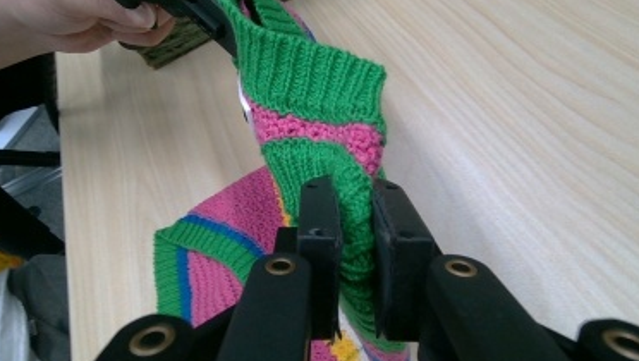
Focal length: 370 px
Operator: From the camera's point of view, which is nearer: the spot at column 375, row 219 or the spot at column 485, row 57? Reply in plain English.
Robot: The spot at column 375, row 219 is closer.
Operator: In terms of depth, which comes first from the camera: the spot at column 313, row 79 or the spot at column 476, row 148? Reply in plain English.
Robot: Should be the spot at column 313, row 79.
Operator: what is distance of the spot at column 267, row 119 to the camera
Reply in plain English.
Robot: I'd estimate 0.137 metres.
